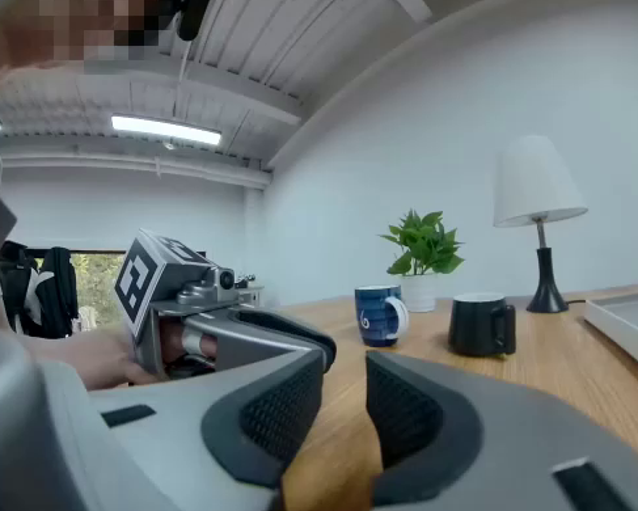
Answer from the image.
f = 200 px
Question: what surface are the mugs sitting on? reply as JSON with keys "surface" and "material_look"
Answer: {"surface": "table", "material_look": "light wood"}

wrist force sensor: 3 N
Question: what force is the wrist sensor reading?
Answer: 3 N

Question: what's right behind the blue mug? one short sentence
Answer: A green leafy plant in a white pot is behind the blue mug.

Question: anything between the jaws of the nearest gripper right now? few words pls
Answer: No, nothing held

Question: Depth check: is the blue cup seen at (375, 315) in front of the surface at (231, 219) from the camera's point of view? Write 1 for yes and 0 for no.
Answer: 1

